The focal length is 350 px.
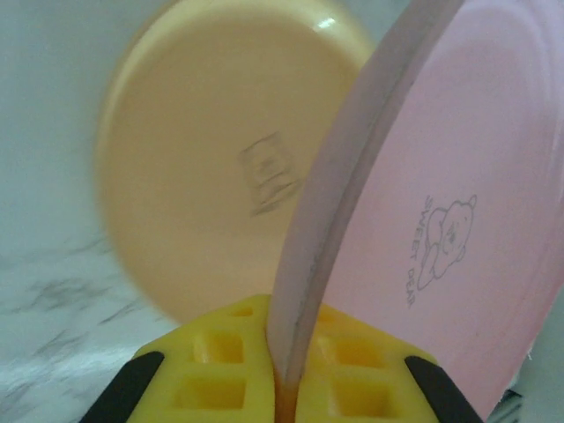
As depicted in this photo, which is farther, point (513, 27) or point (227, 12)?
point (227, 12)

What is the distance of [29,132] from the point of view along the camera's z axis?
0.142 metres

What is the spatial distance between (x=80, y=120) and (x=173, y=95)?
45 mm

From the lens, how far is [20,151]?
14.1 cm

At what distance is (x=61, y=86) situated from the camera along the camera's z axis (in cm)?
14.7

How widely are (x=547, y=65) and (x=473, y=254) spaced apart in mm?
77

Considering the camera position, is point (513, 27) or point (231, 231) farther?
point (231, 231)

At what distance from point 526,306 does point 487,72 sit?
13.3 centimetres

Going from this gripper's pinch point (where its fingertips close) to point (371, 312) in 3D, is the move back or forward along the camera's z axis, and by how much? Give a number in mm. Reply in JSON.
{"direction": "forward", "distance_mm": 20}

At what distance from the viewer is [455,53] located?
94mm

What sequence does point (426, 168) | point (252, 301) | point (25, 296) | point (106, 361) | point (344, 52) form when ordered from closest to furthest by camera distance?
point (252, 301) → point (426, 168) → point (25, 296) → point (106, 361) → point (344, 52)

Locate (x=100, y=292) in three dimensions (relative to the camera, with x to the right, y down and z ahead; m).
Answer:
(-0.088, 0.040, 0.168)

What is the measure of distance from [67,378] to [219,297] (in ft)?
0.277

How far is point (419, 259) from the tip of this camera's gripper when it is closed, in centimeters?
5.9

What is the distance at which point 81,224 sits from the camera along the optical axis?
159 millimetres

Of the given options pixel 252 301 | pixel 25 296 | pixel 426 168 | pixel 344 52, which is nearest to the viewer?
pixel 252 301

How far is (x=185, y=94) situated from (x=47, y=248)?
98 millimetres

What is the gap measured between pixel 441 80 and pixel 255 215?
0.141 metres

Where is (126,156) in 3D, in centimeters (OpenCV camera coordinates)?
(-7.5, -2.6, 16.6)

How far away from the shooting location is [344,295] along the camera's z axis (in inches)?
4.01

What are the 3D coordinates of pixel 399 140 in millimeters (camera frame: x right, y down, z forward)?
(33, -19, 94)

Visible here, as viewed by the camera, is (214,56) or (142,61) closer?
(142,61)

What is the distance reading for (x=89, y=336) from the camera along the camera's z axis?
0.168 meters

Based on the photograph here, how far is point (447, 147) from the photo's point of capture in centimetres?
11.1

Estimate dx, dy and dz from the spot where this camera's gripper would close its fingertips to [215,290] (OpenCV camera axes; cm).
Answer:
(-4.0, 1.9, 11.1)

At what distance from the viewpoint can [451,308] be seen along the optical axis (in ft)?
0.498

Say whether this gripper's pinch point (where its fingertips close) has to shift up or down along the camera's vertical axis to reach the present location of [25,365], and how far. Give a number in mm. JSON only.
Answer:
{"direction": "down", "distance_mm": 40}
